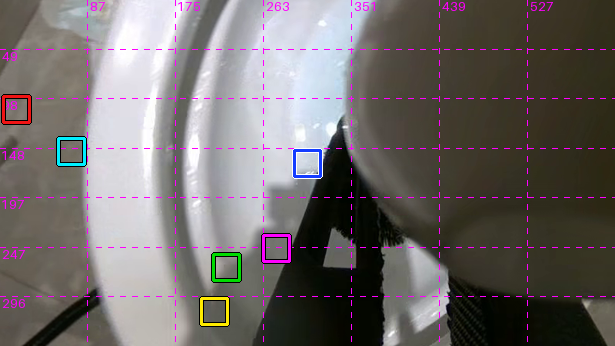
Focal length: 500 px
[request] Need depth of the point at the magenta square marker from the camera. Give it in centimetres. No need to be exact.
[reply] 41
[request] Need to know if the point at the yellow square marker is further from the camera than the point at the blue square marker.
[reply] no
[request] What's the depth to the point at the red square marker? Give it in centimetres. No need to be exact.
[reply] 74
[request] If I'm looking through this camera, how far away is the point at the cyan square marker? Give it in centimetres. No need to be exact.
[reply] 73
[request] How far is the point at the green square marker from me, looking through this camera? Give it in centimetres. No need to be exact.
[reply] 38
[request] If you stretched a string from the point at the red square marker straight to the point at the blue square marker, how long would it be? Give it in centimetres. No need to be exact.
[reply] 51
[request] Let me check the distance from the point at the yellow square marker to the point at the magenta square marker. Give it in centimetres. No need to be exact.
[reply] 8
